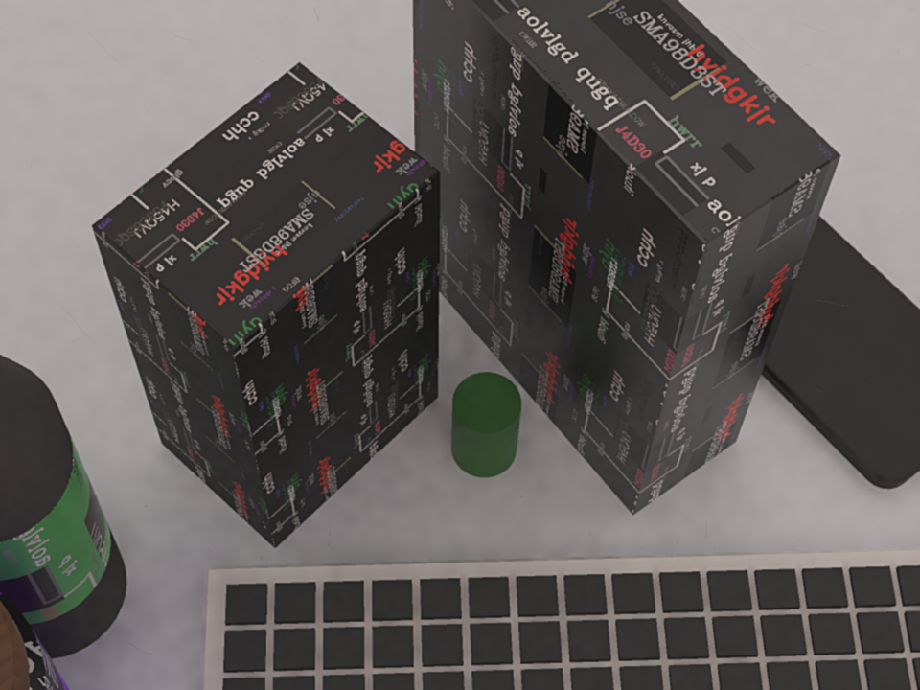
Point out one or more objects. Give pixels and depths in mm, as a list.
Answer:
- cylinder (485, 424): 655 mm

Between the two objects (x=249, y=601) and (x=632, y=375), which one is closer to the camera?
(x=632, y=375)

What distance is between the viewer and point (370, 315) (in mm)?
595

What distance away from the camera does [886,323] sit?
720 mm

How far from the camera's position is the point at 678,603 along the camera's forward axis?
646 millimetres

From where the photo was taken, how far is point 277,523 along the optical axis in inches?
25.80

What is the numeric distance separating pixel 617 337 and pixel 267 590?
6.85 inches

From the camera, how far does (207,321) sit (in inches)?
20.93

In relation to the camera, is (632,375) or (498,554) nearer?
(632,375)

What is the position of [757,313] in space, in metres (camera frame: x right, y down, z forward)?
(0.106, -0.011, 0.587)

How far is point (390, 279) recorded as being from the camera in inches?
23.16

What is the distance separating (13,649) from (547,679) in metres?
0.216

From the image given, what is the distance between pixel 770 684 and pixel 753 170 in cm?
21.9

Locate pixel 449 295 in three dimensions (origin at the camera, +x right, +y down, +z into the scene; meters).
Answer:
(-0.004, -0.022, 0.724)

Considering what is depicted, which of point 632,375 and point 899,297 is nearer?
point 632,375

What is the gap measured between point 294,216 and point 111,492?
19.0 cm

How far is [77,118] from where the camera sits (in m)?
0.778

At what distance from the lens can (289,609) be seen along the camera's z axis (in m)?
0.642
